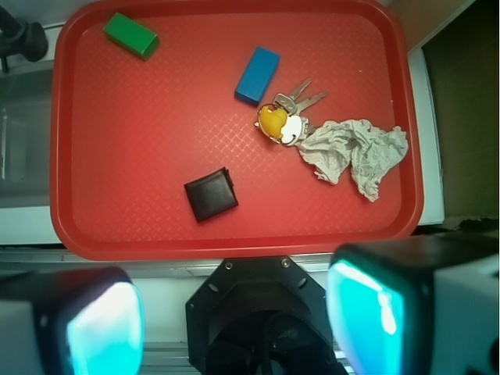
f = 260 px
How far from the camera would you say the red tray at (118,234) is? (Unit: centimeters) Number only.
28.1
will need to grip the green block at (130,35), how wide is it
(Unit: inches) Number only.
1.3
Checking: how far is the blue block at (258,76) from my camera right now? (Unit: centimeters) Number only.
28.2
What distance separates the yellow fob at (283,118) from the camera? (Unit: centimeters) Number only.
26.9
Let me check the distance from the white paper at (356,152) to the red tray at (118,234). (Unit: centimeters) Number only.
27.3
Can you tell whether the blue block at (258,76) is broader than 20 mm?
Yes
